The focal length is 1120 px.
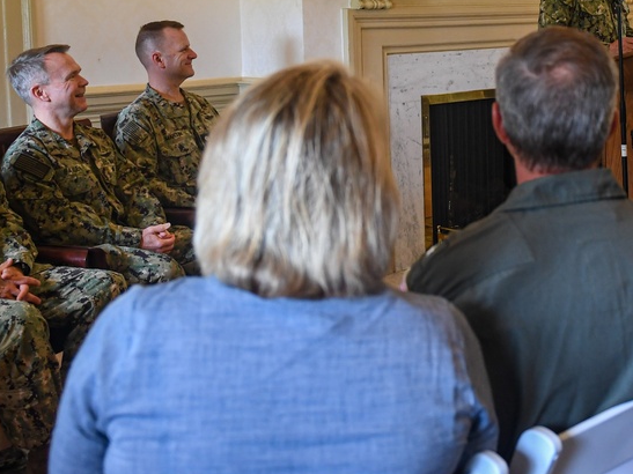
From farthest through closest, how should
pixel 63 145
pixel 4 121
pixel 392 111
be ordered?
pixel 392 111 → pixel 4 121 → pixel 63 145

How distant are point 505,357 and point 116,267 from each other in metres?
2.18

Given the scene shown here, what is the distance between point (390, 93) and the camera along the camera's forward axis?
17.3ft

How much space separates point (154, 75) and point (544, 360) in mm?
2902

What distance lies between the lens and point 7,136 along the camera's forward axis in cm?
376

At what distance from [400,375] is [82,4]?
3.67 metres

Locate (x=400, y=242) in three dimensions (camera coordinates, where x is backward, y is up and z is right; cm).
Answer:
(-546, -3, 41)

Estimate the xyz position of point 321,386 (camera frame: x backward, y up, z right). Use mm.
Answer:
(-1207, -161, 5)

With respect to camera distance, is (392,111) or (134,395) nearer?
(134,395)

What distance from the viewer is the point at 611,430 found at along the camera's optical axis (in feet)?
4.66

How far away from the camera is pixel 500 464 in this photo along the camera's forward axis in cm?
127

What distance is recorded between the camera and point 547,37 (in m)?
1.67

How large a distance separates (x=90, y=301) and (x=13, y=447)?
472 mm

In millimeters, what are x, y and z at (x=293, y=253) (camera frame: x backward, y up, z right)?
(-1225, -18, -25)

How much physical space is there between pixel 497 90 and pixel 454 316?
1.73 ft

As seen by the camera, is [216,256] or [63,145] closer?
[216,256]

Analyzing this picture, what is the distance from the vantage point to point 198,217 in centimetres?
131

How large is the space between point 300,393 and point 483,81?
4.65m

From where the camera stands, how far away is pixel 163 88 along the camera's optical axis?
4.17 metres

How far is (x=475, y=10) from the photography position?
550 cm

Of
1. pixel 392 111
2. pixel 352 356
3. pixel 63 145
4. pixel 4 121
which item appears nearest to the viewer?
pixel 352 356

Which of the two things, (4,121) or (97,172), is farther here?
(4,121)

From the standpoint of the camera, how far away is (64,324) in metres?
3.17
